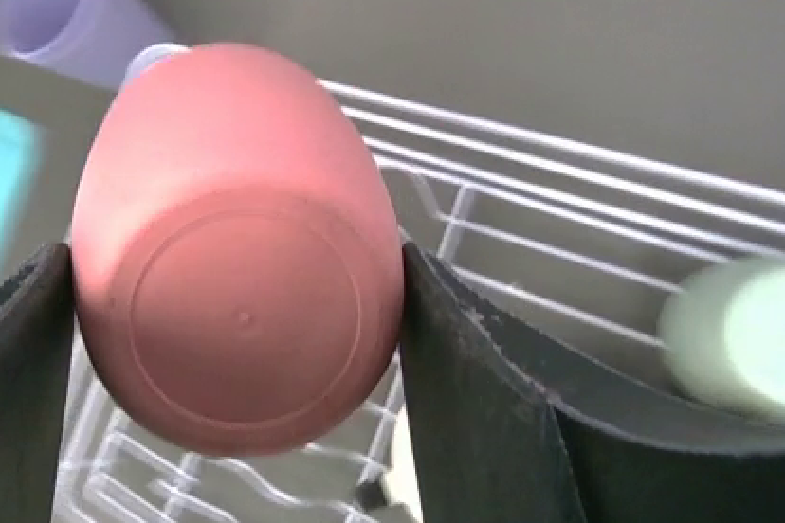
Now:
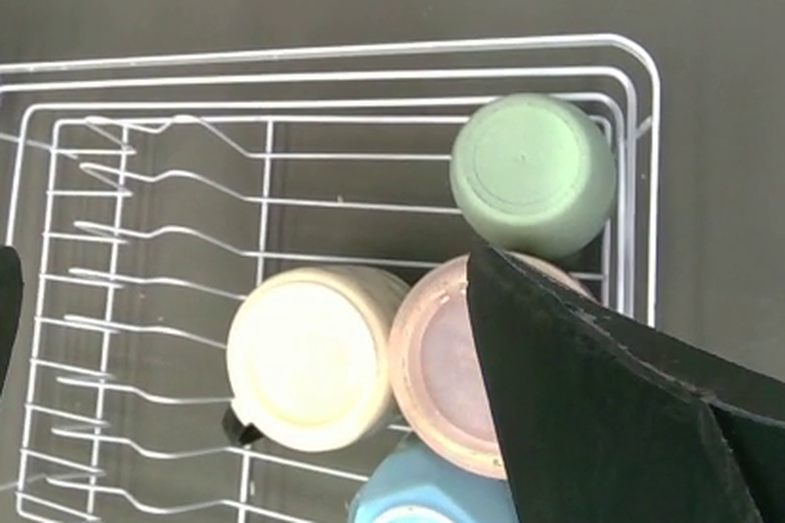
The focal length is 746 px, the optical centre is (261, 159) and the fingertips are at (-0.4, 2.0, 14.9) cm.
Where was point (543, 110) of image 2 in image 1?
out of view
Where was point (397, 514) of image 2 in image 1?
out of view
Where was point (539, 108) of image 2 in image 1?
out of view
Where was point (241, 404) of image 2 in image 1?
[394, 480]
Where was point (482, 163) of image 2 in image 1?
[754, 325]
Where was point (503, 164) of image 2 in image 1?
[778, 334]
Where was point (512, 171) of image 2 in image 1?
out of view
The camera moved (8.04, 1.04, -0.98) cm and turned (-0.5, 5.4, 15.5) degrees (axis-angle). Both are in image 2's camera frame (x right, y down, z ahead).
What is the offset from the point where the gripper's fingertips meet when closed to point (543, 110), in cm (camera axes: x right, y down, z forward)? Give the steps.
In image 1: out of view, so can't triangulate
Estimated depth ≈ 29.4 cm
Right of the camera = (x - centre x) * depth / focal length = (543 - 261) * 29.4 / 746 = 11.1 cm
Down from the camera = (y - centre y) * depth / focal length = (110 - 159) * 29.4 / 746 = -1.9 cm
Offset = (right, down, depth) - fingertips = (11.1, -1.9, 29.4) - (-0.4, 2.0, 14.9) = (11.5, -3.9, 14.5) cm
Between the fingers? no
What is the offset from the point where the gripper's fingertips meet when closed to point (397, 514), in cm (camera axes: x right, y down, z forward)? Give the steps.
In image 1: out of view, so can't triangulate
Estimated depth ≈ 28.9 cm
Right of the camera ≈ 5.3 cm
Down from the camera ≈ 13.9 cm
Offset = (right, down, depth) - fingertips = (5.3, 13.9, 28.9) - (-0.4, 2.0, 14.9) = (5.7, 11.9, 14.0) cm
Between the fingers? no
